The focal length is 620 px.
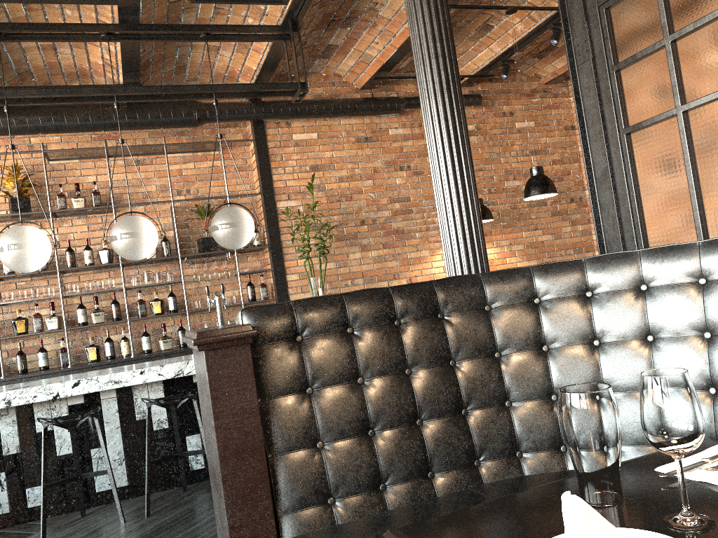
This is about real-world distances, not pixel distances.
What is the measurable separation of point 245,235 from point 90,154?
259 cm

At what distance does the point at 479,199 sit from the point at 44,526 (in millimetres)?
5076

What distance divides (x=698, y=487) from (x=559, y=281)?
3.84ft

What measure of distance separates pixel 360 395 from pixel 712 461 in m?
1.09

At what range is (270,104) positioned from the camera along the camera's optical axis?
6.45 metres

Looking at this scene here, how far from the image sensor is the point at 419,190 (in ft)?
23.7

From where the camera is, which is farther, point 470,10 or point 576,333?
point 470,10

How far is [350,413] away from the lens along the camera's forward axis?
6.66ft

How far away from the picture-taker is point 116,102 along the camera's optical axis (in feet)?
15.3

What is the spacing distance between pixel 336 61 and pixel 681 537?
630 cm

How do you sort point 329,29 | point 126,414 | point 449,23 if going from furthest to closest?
point 329,29 → point 126,414 → point 449,23

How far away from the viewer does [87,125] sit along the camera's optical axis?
5.84 meters

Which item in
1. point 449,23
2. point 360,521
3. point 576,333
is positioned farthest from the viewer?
point 449,23

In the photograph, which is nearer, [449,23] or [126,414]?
[449,23]

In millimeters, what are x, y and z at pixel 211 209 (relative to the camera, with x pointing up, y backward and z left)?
(625, -6562, 1558)

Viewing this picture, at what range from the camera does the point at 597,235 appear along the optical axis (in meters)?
3.12

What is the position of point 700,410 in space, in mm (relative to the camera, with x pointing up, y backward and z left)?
(-221, -973, -534)

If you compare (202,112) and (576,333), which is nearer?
(576,333)

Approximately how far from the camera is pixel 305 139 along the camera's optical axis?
269 inches

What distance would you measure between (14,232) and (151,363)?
132 cm

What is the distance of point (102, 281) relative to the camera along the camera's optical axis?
610cm

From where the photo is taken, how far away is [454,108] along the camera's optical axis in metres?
2.84

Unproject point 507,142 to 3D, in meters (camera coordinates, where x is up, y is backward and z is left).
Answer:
(1.57, -7.70, -1.84)
